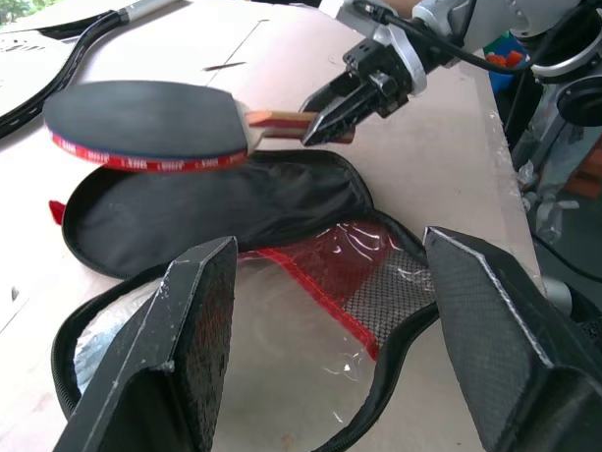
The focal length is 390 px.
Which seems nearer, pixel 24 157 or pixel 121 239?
pixel 121 239

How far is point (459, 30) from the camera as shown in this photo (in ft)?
0.938

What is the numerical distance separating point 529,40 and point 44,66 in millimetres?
567

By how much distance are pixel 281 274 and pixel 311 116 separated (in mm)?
130

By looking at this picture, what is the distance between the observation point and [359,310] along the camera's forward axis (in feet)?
0.915

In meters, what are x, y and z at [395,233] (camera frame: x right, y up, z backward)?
(0.079, -0.007, -0.322)

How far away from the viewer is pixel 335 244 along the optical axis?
322mm

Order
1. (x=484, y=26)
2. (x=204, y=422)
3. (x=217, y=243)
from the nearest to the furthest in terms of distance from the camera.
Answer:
(x=204, y=422) < (x=217, y=243) < (x=484, y=26)

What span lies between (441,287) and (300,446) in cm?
16.8

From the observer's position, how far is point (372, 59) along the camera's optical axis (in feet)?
0.941

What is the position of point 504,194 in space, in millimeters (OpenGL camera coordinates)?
(200, 31, -378)

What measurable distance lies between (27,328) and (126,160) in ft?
0.428

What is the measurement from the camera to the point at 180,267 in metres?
0.074

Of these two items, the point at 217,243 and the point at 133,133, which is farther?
the point at 133,133

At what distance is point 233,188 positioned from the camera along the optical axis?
35.3 centimetres

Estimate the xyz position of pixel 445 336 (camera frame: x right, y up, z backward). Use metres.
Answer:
(0.036, -0.027, -0.095)

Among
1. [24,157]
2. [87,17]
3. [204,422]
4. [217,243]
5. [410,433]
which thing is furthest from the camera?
[87,17]

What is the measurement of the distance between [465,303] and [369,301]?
212 mm

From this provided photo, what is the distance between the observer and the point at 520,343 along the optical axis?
5.9 centimetres

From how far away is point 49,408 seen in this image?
0.215 m

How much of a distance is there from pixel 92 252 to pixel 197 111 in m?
0.138

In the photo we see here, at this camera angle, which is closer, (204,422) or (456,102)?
(204,422)

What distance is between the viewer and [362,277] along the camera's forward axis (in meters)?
0.300
